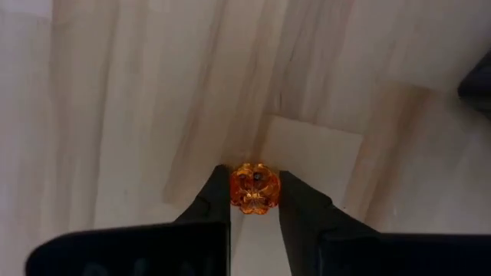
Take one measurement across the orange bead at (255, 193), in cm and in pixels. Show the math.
Physical span ~ 2.0 cm
Edge pixels: (255, 164), (255, 212)
Span in the image = 212 - 164 = 48 px
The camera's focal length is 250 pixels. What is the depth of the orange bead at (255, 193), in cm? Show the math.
Depth = focal length * physical span / span in the image = 250 * 2.0 / 48 = 10.4 cm
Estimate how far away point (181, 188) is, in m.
0.104
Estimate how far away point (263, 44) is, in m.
0.091
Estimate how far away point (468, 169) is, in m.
0.104
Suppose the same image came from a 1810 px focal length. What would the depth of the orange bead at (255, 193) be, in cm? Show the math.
Depth = focal length * physical span / span in the image = 1810 * 2.0 / 48 = 75.4 cm
